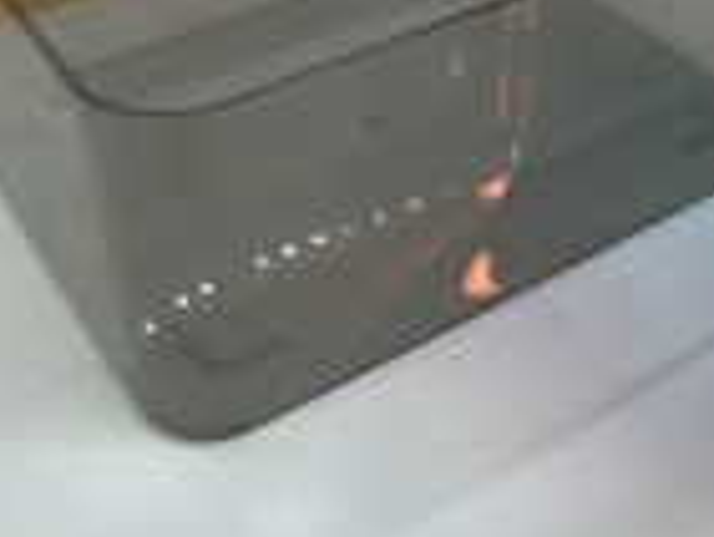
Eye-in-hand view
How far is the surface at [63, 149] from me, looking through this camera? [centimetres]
~22.8 centimetres
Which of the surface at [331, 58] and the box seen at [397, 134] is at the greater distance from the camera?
the surface at [331, 58]
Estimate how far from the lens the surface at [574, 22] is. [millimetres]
~240 millimetres
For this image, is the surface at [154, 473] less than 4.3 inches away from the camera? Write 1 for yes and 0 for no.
0
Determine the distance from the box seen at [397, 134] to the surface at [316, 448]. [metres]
~0.080 metres
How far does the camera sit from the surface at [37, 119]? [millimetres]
~237 millimetres
